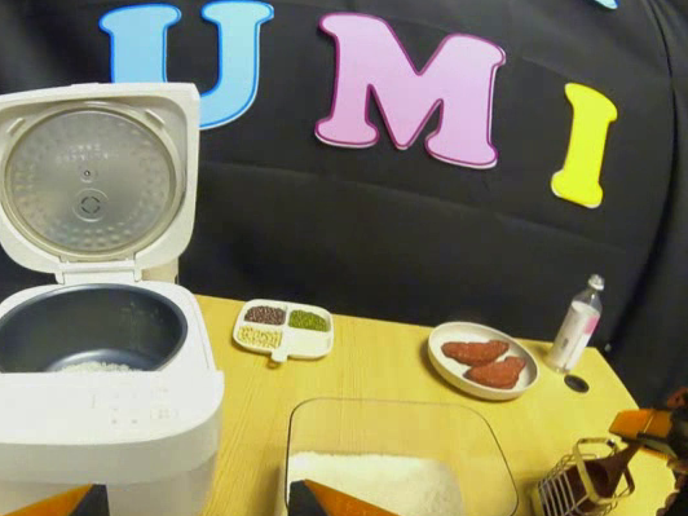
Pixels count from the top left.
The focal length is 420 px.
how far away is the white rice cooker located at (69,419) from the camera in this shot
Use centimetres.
18.2cm.
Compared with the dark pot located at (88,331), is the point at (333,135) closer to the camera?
no
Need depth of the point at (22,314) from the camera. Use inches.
Maybe 13.0in.
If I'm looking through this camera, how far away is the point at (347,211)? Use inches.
The point at (347,211) sits about 30.0in away.
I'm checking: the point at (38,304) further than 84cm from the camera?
no
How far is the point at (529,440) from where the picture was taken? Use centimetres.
Close to 51.9cm.
